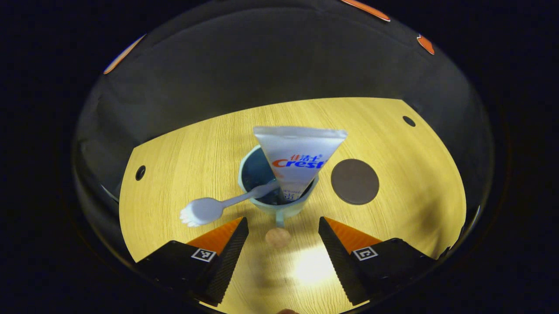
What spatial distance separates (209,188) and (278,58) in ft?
1.242

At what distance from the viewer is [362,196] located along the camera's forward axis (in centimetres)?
25.9

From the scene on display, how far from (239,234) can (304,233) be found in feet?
0.520

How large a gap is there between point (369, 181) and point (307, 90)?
0.333 m

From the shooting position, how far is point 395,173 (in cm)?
28.1

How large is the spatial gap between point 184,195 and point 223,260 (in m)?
0.297

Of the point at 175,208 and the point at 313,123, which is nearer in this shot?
the point at 175,208

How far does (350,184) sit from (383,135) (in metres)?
0.244

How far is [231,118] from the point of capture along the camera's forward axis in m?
0.424

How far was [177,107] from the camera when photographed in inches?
11.43

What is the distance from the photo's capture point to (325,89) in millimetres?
367

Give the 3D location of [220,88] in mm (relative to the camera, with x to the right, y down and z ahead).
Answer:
(-151, -205, 287)

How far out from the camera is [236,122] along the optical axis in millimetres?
412

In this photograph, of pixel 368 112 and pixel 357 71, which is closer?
pixel 357 71

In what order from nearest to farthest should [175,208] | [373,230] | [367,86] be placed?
[373,230] < [175,208] < [367,86]

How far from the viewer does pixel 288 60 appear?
243 millimetres

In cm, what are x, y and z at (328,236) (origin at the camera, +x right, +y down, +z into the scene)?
(4.7, 8.5, 11.1)

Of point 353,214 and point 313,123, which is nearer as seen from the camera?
point 353,214

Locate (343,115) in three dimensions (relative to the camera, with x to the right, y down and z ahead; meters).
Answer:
(0.210, -0.168, 0.406)

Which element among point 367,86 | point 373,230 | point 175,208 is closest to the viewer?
point 373,230

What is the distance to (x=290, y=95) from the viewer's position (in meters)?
0.379

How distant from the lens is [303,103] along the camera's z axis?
44.6 cm

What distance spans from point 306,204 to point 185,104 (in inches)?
16.69
